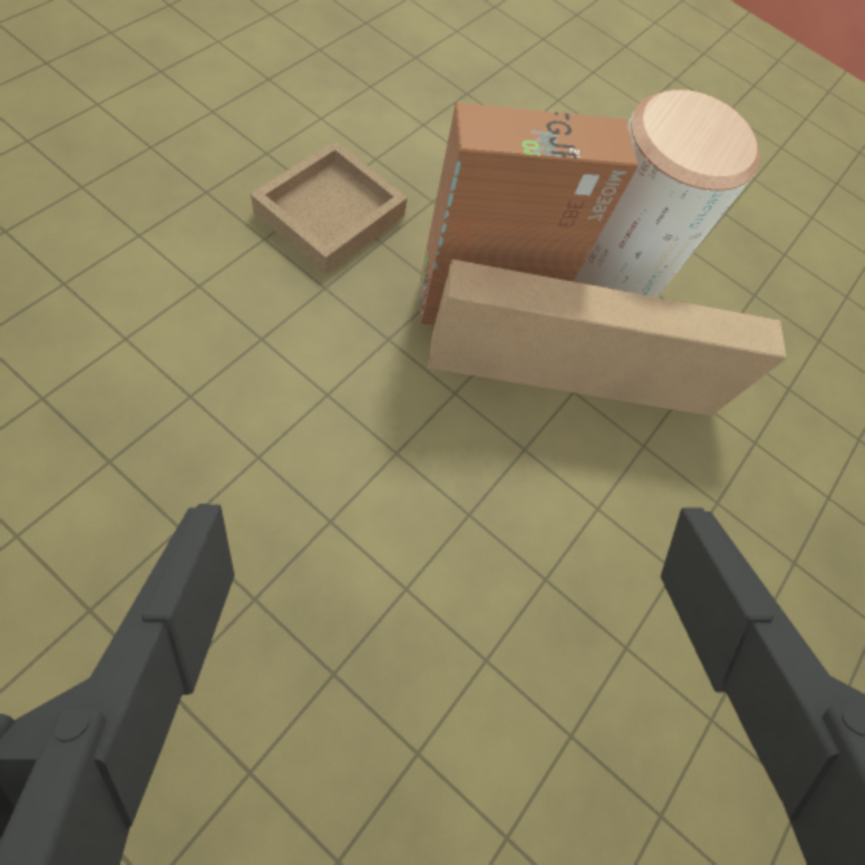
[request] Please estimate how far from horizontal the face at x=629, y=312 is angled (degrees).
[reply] 0°.
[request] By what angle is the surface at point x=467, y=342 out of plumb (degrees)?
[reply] 0°.
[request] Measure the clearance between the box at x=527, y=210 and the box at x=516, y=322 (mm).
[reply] 7 millimeters.
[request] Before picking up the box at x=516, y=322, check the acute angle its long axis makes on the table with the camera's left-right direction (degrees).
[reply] 6°.
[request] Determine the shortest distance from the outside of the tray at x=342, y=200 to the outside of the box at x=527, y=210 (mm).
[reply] 45 millimeters.
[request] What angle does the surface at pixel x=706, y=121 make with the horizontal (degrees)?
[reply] 0°.
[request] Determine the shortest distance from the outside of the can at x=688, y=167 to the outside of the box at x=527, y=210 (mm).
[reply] 10 millimeters.
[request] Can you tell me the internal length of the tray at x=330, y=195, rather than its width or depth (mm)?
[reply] 60 millimeters.
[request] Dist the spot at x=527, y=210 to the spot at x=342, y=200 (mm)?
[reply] 156 millimeters.
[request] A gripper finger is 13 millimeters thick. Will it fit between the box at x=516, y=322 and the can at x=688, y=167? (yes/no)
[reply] Yes.
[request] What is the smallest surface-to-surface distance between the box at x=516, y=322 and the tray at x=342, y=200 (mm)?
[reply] 75 millimeters.
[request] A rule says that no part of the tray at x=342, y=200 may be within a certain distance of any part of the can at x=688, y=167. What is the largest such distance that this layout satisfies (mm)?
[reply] 106 millimeters.
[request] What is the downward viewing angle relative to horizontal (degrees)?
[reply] 65°.
